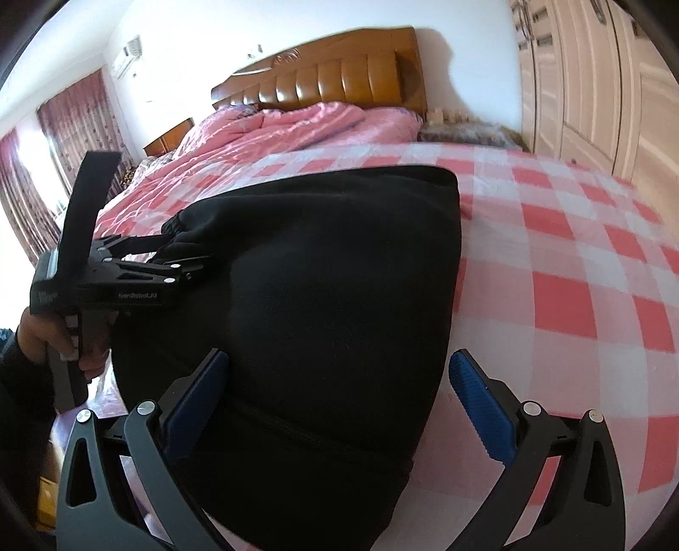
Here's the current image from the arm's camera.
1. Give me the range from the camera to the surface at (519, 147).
40 inches
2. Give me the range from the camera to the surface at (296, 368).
4 inches
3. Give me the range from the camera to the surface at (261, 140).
37 inches
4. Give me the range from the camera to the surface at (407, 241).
6 inches
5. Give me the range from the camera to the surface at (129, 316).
6 inches
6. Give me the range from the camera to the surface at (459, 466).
4 inches
